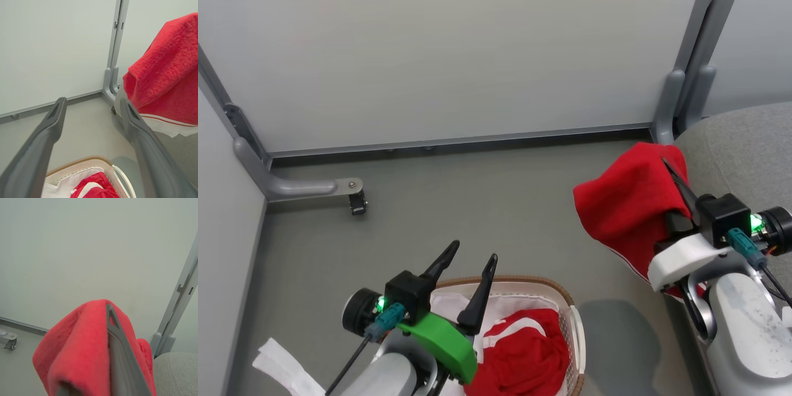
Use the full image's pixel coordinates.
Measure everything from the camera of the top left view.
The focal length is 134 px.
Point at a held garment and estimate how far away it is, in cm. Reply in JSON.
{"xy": [182, 74], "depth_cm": 19.7}
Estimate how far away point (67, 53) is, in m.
0.667
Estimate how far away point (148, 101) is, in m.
0.238
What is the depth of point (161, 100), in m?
0.251
